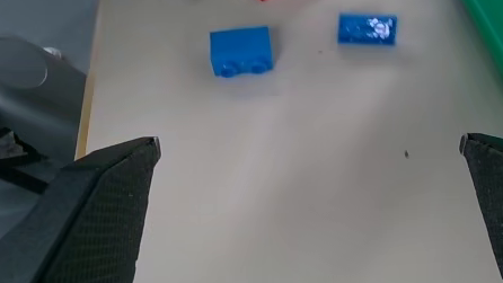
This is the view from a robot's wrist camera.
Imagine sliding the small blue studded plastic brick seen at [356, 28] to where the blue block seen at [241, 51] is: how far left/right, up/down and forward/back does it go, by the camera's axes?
6.0 centimetres to the left / 1.4 centimetres down / 1.3 centimetres back
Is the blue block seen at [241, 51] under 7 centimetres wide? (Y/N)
Y
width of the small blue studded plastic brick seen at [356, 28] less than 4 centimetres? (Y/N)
Y
